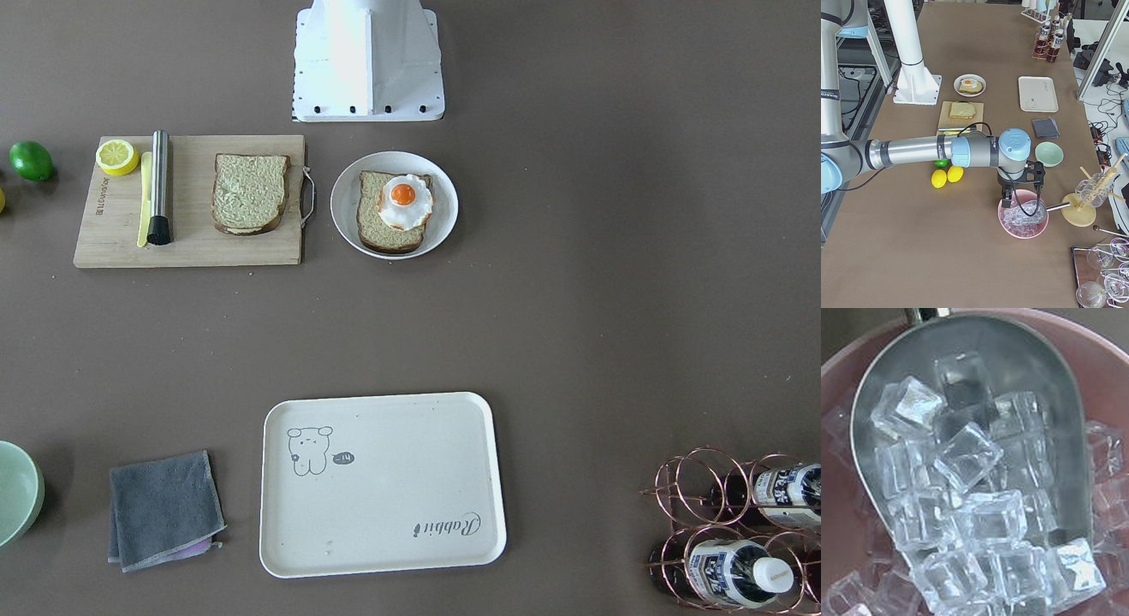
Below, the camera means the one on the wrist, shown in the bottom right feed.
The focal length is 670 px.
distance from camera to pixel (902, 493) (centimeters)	28.8
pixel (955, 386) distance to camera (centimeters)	29.6
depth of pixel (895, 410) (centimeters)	28.7
